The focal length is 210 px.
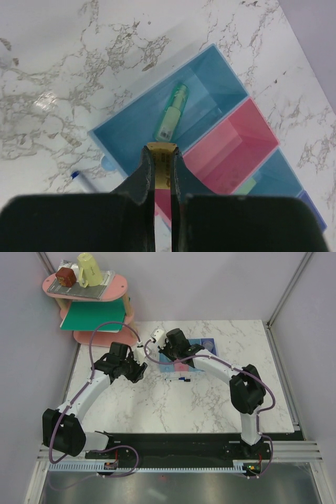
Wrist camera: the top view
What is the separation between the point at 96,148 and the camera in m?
0.26

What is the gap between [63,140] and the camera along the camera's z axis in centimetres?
24.4

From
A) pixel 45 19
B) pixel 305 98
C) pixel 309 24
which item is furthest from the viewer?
pixel 305 98

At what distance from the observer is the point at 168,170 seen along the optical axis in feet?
0.46

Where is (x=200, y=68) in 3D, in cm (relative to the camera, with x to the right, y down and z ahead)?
(4.6, -7.8, 27.8)

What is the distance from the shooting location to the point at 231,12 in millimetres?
323

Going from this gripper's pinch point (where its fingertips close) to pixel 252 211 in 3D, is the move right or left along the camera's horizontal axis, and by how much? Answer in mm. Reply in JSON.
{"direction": "right", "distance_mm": 16}

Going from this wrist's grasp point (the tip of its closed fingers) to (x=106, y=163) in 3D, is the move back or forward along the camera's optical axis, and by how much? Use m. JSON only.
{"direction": "forward", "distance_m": 0.069}

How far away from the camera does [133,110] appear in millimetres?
267

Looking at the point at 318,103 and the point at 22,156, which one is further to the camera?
the point at 318,103

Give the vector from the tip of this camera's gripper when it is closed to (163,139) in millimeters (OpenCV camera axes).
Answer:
(-3, -4, 112)

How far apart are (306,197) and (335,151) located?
195 millimetres

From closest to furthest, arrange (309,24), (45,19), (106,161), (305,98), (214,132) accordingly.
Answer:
(106,161) < (45,19) < (214,132) < (309,24) < (305,98)

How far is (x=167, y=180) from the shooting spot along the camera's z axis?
0.464 feet

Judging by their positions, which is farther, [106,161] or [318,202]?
[318,202]

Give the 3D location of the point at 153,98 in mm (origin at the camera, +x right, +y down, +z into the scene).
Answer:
(-18, -38, 276)

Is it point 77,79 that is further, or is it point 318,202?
point 318,202

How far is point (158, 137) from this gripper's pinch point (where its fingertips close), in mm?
111

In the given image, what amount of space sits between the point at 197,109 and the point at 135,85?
94mm

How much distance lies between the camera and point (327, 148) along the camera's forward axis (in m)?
0.39

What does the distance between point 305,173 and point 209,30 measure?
30.4 cm

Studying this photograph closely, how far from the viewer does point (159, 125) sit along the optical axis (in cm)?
26.6

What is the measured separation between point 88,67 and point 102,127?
0.09m

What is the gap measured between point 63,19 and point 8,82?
9.8cm

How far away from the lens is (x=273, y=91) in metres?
0.35

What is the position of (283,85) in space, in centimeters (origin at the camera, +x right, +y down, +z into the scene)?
(20.4, -7.2, 35.6)

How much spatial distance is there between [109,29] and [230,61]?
18.5 centimetres
